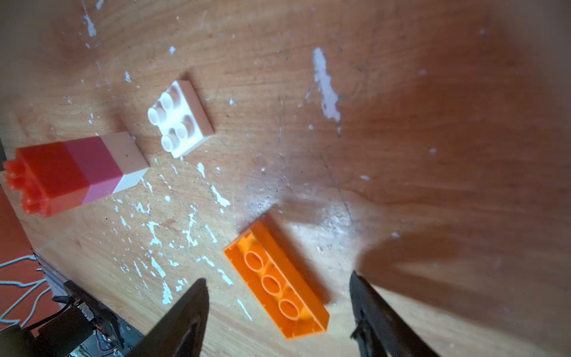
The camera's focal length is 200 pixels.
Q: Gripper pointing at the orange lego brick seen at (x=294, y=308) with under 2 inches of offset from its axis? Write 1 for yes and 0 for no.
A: 1
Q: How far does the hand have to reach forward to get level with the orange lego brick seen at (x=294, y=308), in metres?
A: 0.009
